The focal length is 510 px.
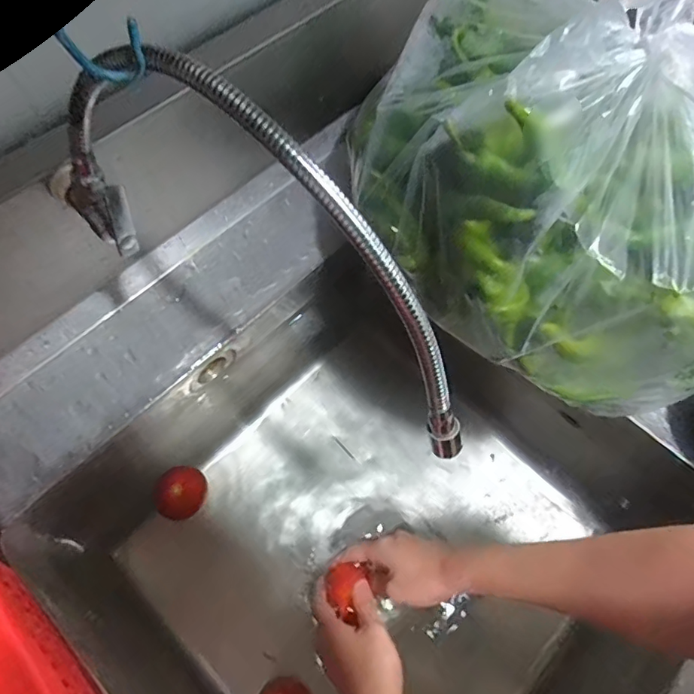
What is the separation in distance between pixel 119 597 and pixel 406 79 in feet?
2.048

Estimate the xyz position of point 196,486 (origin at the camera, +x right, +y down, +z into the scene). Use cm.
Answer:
(-16.9, 15.6, 57.1)

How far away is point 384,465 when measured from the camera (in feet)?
2.302

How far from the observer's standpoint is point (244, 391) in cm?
71.0

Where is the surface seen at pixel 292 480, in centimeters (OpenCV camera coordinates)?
(-7.5, 18.3, 69.9)

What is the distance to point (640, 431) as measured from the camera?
516mm

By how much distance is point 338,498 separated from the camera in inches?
26.96

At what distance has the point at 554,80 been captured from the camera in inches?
13.52

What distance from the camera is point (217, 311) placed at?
0.554 m

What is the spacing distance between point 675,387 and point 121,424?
509 mm

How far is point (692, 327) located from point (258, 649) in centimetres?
56.2

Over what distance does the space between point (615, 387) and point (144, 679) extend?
0.522m

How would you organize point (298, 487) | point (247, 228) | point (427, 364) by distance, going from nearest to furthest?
point (427, 364) → point (247, 228) → point (298, 487)

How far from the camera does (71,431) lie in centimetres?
49.5

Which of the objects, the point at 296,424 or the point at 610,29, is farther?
the point at 296,424

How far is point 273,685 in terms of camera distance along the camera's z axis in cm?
49.7

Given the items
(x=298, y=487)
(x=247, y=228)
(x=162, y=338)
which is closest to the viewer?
(x=162, y=338)

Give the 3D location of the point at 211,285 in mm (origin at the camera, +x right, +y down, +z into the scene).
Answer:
(-149, -68, 564)

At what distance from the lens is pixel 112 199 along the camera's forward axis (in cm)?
39.7

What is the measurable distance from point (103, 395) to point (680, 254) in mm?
510

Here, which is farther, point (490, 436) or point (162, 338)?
point (490, 436)

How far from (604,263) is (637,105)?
11.9 centimetres

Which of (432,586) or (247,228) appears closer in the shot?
(432,586)
